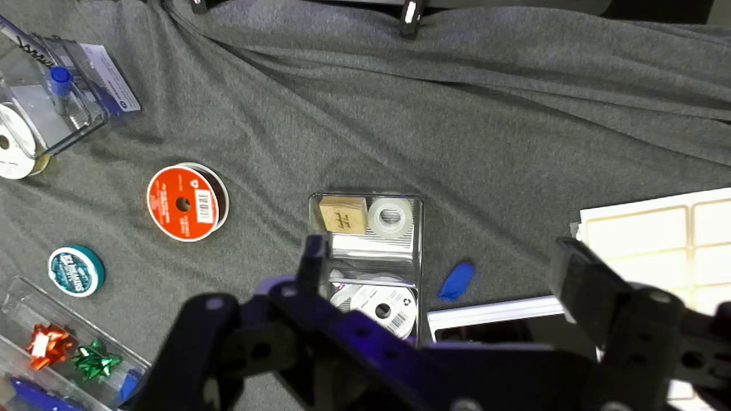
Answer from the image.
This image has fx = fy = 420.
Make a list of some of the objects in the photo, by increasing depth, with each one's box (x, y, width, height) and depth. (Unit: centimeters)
- blue pen cap: [49, 66, 24, 30], 46.8 cm
- wooden stamp block: [319, 196, 49, 39], 48.6 cm
- clear plastic organizer: [0, 37, 113, 122], 49.5 cm
- white tape roll: [368, 198, 45, 42], 51.1 cm
- clear plastic organizer: [309, 192, 114, 150], 53.1 cm
- teal round tin: [49, 245, 56, 52], 60.5 cm
- red gift bow: [26, 324, 47, 46], 62.6 cm
- green gift bow: [71, 339, 51, 43], 63.6 cm

